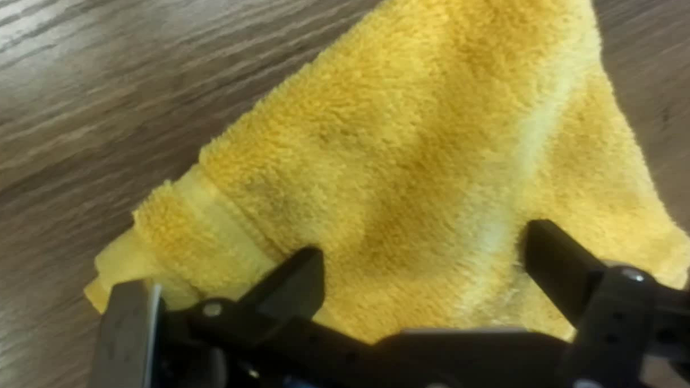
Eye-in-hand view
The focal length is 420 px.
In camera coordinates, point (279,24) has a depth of 5 inches.
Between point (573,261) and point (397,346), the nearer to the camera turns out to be point (397,346).
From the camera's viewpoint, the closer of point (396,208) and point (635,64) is point (396,208).
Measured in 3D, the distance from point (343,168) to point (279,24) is 2 inches.
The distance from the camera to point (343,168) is 5 inches.
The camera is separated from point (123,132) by 5 inches.
